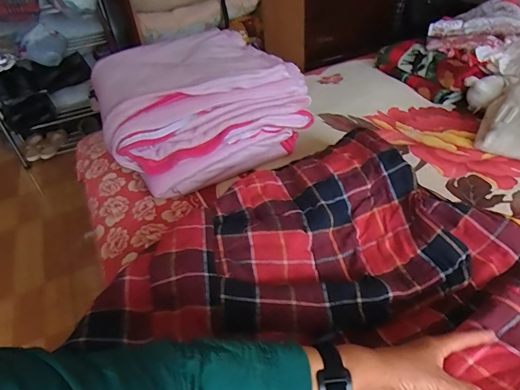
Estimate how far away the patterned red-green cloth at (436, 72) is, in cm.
120.3
